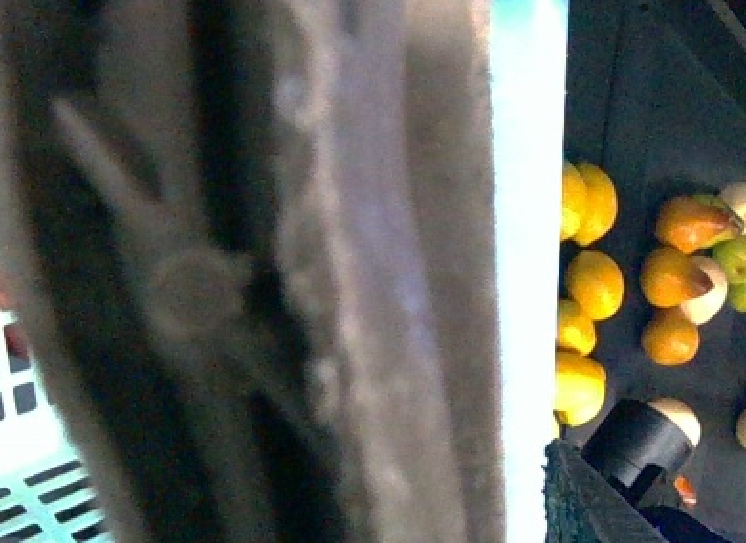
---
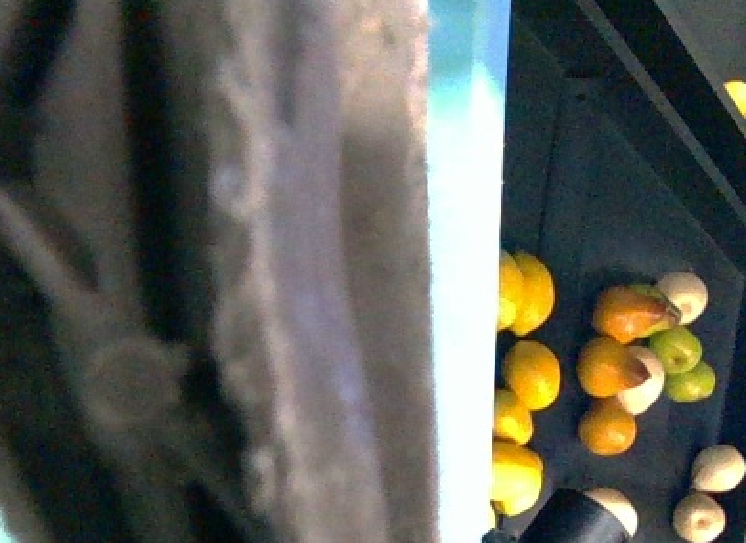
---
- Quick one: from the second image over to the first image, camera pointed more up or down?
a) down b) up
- a) down
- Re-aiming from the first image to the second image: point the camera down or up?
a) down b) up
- b) up
